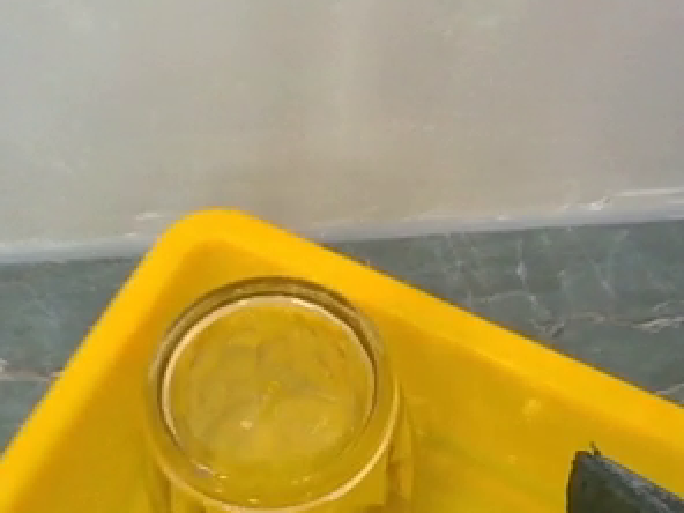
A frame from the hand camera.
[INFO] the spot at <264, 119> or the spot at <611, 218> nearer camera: spot at <264, 119>
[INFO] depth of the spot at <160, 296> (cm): 29.1
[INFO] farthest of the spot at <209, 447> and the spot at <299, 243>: spot at <299, 243>
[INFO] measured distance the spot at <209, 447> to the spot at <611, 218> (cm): 20.2
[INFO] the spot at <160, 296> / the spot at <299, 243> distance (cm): 4.4
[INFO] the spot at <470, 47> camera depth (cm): 31.0
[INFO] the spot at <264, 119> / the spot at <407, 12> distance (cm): 5.9
